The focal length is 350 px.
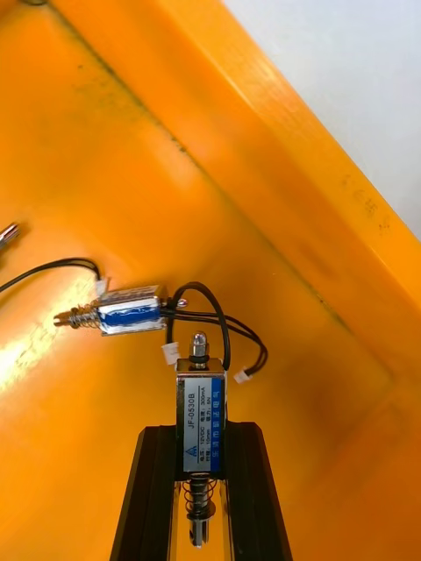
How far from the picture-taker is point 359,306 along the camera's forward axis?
0.519 feet

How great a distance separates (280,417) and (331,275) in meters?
0.083

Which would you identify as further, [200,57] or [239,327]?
[239,327]

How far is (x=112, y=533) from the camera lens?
0.559 feet

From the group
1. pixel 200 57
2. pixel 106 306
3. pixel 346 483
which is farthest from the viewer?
pixel 346 483

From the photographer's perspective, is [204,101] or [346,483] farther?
[346,483]

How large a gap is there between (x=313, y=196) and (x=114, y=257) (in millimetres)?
94

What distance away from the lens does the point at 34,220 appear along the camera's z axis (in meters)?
0.157

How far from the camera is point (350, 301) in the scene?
161 mm

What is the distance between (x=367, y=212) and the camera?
11.3 centimetres

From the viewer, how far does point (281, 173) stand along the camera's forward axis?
121 millimetres

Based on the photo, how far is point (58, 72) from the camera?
0.156 meters

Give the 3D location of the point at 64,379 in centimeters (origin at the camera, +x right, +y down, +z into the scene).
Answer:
(-6.5, 5.1, 16.3)

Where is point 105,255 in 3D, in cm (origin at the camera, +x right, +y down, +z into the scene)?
(-4.6, -0.8, 16.3)

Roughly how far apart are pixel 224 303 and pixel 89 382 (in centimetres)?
7.6

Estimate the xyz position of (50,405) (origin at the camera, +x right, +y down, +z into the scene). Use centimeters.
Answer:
(-7.2, 6.3, 16.2)

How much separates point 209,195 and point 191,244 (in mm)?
26

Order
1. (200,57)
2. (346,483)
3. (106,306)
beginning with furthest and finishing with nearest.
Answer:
(346,483) → (106,306) → (200,57)

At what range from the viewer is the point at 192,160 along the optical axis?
16.9cm

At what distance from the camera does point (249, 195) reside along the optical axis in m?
0.155

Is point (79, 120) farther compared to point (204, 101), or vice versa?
point (79, 120)

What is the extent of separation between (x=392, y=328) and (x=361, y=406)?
6.7 cm

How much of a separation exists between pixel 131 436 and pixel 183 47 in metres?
0.166
